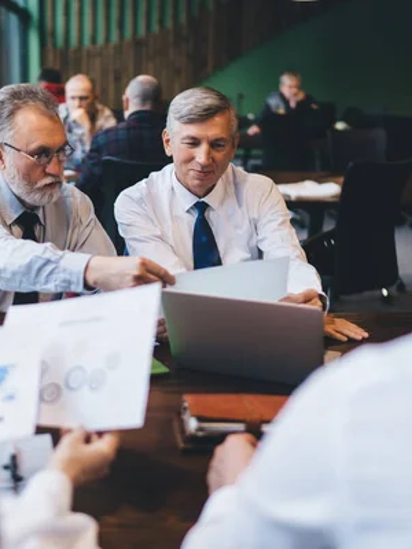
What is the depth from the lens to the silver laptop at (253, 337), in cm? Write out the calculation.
Edge pixels: (166, 330), (323, 348)
Real span across the line of sight: about 31.7 cm
Apparent span = sqrt((323 - 166)^2 + (348 - 330)^2) = 158 px
Focal length: about 770 px
Distance = focal length * real span / apparent span = 770 * 31.7 / 158 = 154.5 cm
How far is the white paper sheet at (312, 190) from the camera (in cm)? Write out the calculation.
Edge pixels: (279, 191), (341, 188)
Real span across the line of sight: about 35.6 cm
Apparent span = sqrt((341 - 279)^2 + (191 - 188)^2) = 62 px
Distance = focal length * real span / apparent span = 770 * 35.6 / 62 = 442.1 cm
